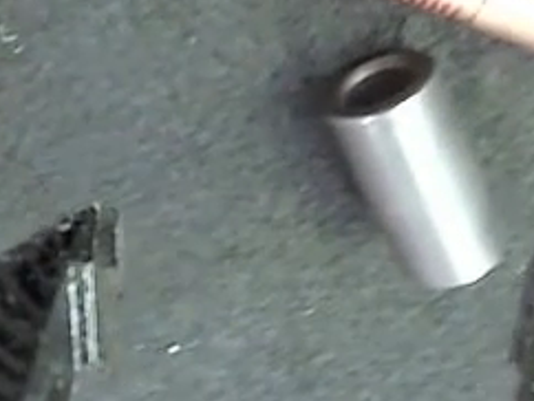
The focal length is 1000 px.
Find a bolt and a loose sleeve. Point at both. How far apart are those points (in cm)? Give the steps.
Bolt: pixel (517, 12), depth ~ 15.0 cm
Loose sleeve: pixel (418, 175), depth ~ 16.6 cm
Gap across the image ~ 2.8 cm
Depth gap = 16.6 - 15.0 = 1.6 cm
Distance = sqrt(gap across the image**2 + depth gap**2) = sqrt(2.8**2 + 1.6**2) = 3.2 cm
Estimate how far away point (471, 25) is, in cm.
16.0
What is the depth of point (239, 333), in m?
0.20
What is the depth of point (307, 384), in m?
0.20
